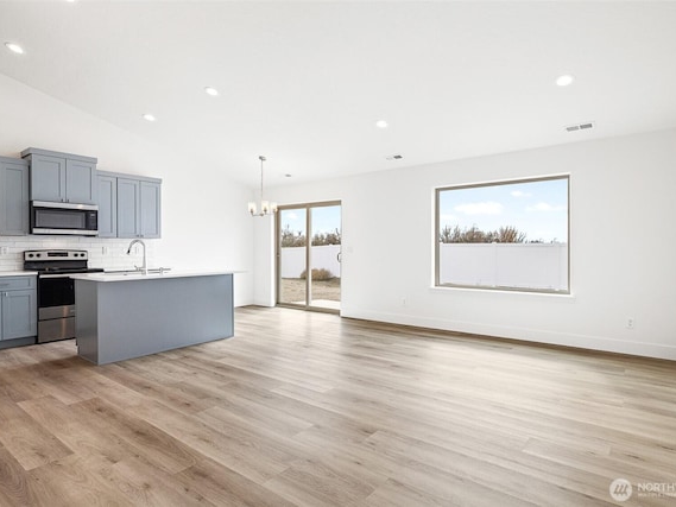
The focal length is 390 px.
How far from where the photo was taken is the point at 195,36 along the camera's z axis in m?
3.71

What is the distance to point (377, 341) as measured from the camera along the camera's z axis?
514 cm

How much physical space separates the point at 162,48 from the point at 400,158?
3.39 metres

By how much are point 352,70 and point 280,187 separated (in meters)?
4.48

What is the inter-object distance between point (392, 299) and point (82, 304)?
4.24 m

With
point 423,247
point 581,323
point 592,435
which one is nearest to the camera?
point 592,435

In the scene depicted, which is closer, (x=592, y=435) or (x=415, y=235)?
(x=592, y=435)

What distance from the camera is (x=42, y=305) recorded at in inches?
200

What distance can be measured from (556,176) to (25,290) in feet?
22.5

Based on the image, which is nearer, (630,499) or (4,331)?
(630,499)

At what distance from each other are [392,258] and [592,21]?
4064mm

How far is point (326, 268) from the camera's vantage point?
298 inches

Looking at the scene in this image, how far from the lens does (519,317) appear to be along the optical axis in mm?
5184

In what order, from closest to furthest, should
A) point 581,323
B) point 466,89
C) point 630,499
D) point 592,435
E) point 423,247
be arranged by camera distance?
point 630,499 → point 592,435 → point 466,89 → point 581,323 → point 423,247

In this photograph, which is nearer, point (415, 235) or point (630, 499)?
point (630, 499)

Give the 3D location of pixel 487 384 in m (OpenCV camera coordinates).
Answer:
(1.32, 1.16, 3.48)

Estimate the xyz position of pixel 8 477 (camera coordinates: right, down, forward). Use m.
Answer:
(-1.71, 1.17, 2.05)

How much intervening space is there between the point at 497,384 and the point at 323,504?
221 cm

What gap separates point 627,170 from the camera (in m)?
4.41

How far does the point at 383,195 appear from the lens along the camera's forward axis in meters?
6.49

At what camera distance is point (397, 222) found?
6331mm

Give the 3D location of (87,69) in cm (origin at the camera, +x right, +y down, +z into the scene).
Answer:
(-297, -218, 468)

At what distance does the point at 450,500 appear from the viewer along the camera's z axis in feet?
6.08
